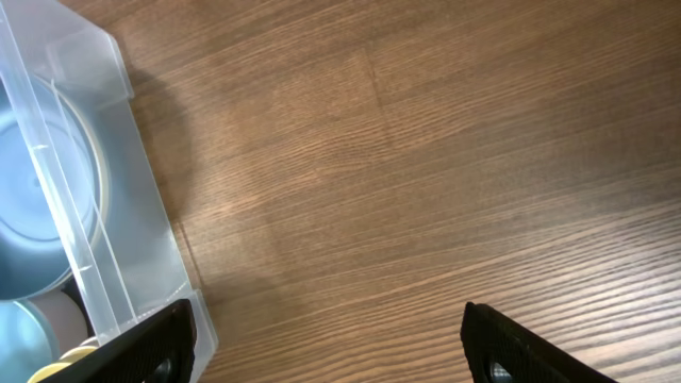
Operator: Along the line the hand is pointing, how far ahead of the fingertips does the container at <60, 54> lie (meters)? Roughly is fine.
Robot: 0.21 m
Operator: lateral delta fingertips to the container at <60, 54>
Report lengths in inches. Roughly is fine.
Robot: 8 in to the left
